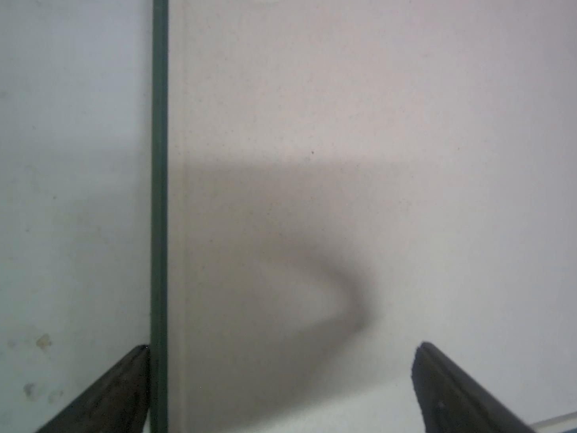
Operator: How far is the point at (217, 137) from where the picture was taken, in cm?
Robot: 10.4 centimeters.
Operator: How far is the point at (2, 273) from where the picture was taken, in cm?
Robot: 8.6 centimeters.
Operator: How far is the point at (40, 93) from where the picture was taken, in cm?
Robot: 8.9 centimeters.
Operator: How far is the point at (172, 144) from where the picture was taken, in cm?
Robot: 10.0 centimeters.
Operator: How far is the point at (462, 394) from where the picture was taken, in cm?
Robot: 7.3 centimeters.
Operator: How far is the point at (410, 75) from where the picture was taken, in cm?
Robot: 12.0 centimeters.
